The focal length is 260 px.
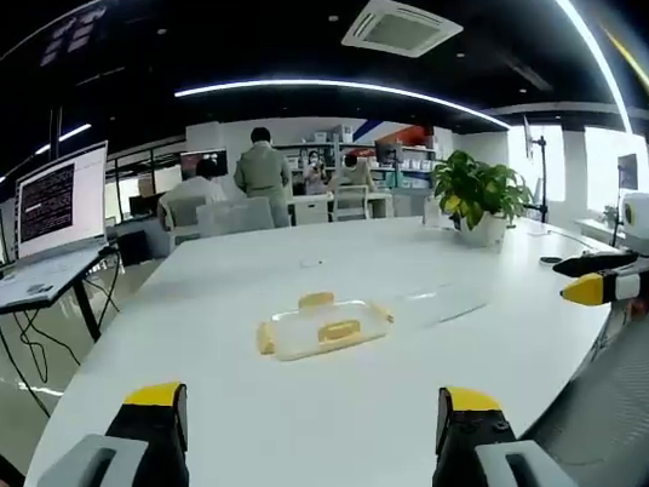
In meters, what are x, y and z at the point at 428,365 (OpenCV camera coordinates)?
(0.132, 0.148, 0.276)

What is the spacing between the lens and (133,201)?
13.174 feet

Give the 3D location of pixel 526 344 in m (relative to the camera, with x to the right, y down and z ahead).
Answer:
(0.306, 0.140, 0.273)

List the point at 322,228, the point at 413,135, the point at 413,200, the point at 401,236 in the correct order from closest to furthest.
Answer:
the point at 401,236, the point at 322,228, the point at 413,200, the point at 413,135

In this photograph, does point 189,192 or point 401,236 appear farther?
point 189,192

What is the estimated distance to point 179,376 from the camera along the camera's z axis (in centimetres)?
26.3

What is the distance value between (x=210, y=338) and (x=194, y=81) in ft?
15.129

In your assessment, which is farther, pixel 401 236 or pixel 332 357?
pixel 401 236

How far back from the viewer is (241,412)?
216mm

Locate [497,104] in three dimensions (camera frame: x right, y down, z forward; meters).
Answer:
(3.811, -3.184, 4.101)

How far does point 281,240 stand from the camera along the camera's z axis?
988mm

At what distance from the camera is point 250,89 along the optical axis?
4.218 meters

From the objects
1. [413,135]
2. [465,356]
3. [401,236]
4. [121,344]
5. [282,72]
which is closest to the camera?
[465,356]

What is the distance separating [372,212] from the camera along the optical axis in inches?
144.87

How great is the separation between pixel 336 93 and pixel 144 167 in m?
4.419

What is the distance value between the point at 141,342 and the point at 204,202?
2115mm

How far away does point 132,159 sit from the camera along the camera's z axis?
14.054 feet

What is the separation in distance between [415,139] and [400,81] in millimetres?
2329

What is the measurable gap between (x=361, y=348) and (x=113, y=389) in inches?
14.09

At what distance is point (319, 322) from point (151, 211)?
16.047 ft

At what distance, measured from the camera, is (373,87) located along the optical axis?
419.0 centimetres

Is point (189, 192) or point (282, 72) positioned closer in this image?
point (189, 192)

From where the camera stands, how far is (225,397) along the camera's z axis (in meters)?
0.235
